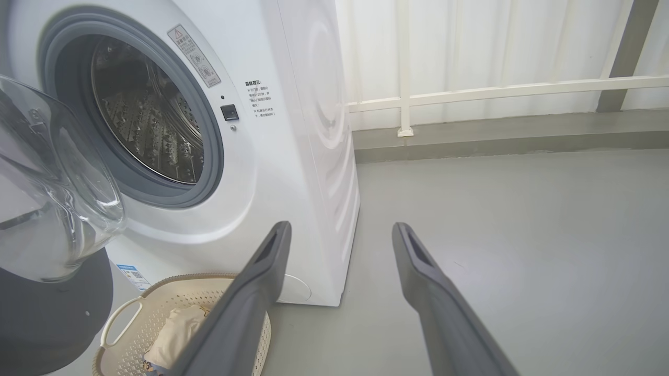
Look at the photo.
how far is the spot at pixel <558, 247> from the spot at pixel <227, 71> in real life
0.83 meters
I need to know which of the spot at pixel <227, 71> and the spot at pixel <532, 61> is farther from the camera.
The spot at pixel <532, 61>
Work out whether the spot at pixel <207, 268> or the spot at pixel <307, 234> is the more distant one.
The spot at pixel <207, 268>
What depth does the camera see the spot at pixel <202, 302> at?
0.61 meters
